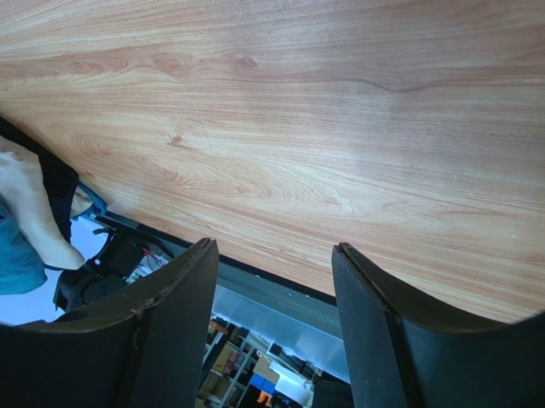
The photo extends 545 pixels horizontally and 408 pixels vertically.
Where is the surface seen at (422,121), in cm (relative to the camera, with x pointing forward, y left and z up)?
(12.6, -5.2, 2.9)

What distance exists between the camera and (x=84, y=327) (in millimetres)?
58

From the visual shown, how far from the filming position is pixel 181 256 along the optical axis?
122 mm

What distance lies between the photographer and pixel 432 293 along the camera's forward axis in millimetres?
236

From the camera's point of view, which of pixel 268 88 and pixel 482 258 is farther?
pixel 482 258

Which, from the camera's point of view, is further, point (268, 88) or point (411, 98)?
point (268, 88)

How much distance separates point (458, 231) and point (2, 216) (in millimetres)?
468

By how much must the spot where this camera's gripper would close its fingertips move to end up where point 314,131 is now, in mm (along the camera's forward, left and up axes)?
(11, -18, 49)

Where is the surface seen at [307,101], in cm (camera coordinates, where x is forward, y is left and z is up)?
(14.7, -1.4, 4.2)

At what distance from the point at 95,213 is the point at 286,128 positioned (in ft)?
1.650

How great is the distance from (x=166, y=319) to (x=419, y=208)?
0.126m

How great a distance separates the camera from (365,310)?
0.093 metres

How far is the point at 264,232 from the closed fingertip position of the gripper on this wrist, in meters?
0.154

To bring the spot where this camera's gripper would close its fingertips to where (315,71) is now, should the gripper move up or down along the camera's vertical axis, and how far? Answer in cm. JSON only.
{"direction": "up", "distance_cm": 6.5}

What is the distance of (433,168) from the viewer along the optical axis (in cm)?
14.2

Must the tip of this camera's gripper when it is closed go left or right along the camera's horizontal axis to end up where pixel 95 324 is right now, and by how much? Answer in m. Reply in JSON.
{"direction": "left", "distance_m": 0.031}

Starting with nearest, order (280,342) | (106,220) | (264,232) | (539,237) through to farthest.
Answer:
1. (539,237)
2. (264,232)
3. (106,220)
4. (280,342)

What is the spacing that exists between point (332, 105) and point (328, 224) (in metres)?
0.102

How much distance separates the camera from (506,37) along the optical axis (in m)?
0.091

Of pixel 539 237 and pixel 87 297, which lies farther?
pixel 87 297

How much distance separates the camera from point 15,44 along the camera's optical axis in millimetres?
244

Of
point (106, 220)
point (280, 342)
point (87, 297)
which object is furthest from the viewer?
point (280, 342)

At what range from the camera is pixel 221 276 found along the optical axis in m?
0.544

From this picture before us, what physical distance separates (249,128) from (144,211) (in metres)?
0.327

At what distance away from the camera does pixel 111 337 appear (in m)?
0.058

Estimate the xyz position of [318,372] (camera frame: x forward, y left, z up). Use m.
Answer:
(1.102, -0.139, -0.508)

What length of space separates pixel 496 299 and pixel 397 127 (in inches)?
5.16
